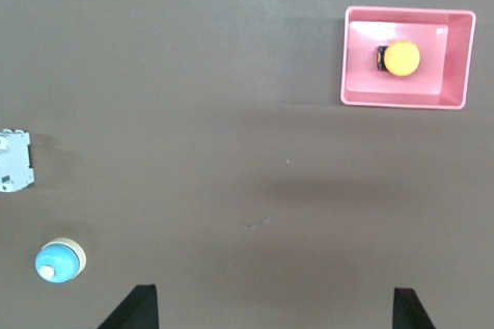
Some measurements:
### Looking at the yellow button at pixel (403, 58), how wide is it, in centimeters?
~4.0 centimeters

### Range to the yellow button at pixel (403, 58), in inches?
~17.4 inches

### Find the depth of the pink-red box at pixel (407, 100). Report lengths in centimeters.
~50.4 centimeters

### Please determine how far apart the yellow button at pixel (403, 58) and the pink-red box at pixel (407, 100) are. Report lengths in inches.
~3.0 inches

